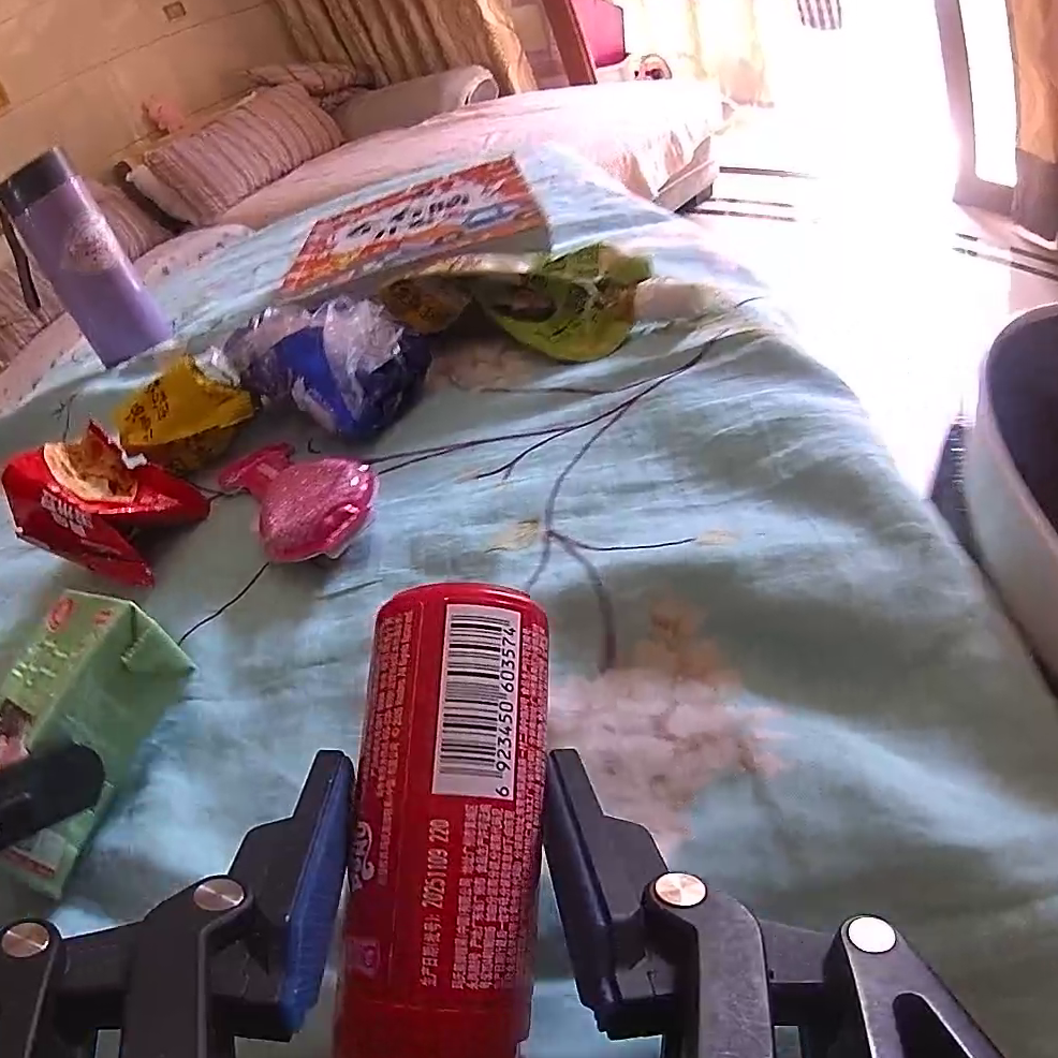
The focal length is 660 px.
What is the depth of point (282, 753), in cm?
17.1
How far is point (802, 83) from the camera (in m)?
2.053
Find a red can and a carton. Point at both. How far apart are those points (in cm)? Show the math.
Red can: at (444, 828), depth ~ 9.7 cm
Carton: at (74, 710), depth ~ 15.4 cm
Gap across the image ~ 9.7 cm
Depth gap = 15.4 - 9.7 = 5.7 cm
Straight-line distance = sqrt(gap across the image**2 + depth gap**2) = sqrt(9.7**2 + 5.7**2) = 11.3 cm
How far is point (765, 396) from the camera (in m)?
0.189
